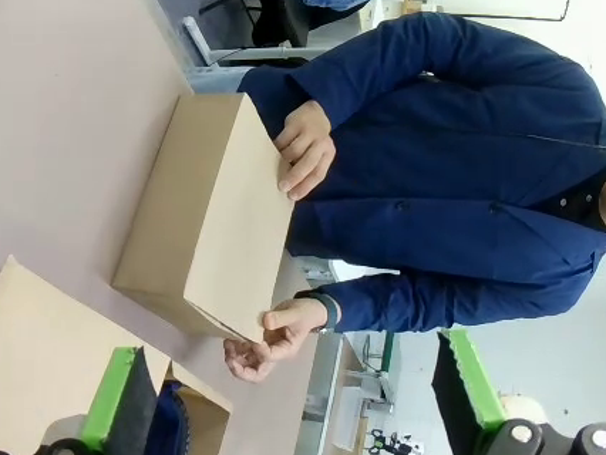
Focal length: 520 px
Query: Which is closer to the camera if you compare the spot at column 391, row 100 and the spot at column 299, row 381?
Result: spot at column 391, row 100
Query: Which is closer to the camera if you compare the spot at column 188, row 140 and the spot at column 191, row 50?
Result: spot at column 188, row 140
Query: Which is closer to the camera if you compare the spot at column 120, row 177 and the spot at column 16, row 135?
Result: spot at column 16, row 135
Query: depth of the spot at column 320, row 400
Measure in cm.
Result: 216.4
